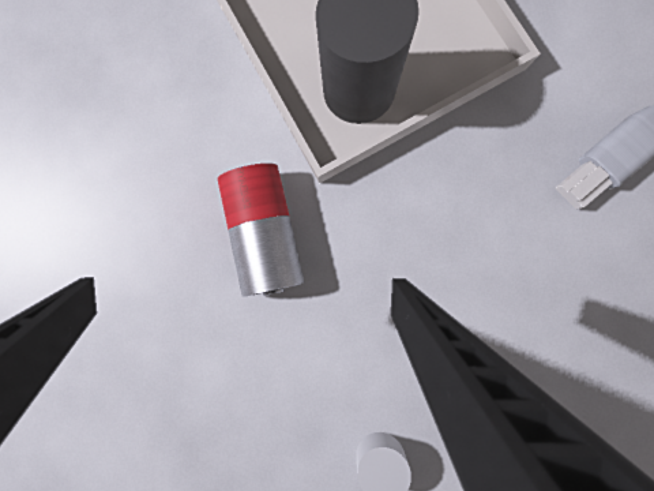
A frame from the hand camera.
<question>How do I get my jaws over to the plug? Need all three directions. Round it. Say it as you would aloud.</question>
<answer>right by five inches, up by one inch, forward by three inches</answer>
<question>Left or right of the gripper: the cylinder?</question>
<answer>right</answer>
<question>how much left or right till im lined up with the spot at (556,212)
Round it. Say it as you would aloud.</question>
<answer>right by five inches</answer>
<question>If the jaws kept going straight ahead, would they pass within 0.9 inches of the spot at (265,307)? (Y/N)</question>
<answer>N</answer>
